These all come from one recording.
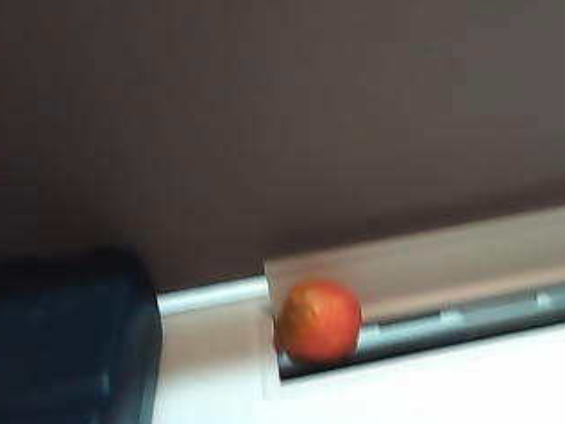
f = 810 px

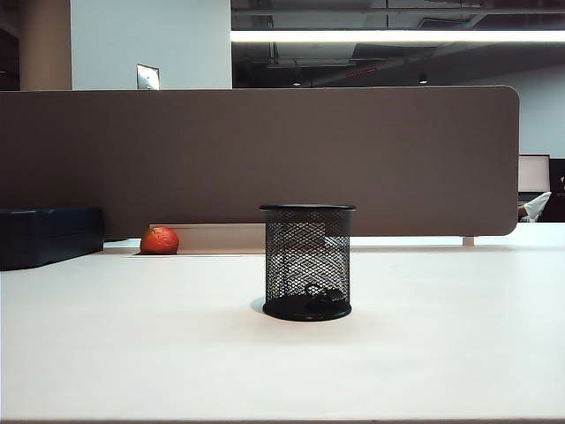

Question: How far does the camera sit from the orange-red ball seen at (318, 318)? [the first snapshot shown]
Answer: 645 mm

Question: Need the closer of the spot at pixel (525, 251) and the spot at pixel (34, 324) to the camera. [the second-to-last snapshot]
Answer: The spot at pixel (34, 324)

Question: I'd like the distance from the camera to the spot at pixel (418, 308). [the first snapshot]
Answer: 701 mm

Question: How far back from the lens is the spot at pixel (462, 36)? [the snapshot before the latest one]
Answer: 652 mm

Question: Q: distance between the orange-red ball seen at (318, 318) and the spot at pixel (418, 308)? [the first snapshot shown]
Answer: 106 mm

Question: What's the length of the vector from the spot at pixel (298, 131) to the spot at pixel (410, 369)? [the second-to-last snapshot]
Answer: 216 mm

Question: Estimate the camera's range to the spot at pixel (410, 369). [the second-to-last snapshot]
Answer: 627 mm

